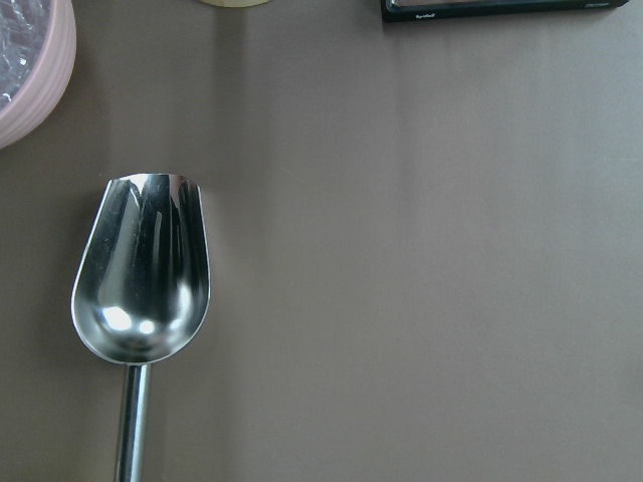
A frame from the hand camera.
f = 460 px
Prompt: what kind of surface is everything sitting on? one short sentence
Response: It's a plain, smooth grey-brown tabletop.

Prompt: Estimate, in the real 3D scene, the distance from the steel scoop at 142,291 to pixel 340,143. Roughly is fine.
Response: 20 cm.

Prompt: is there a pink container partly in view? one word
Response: Yes

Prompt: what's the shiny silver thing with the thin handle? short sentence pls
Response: It's a metal scoop.

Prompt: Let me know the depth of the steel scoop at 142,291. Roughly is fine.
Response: 35 cm.

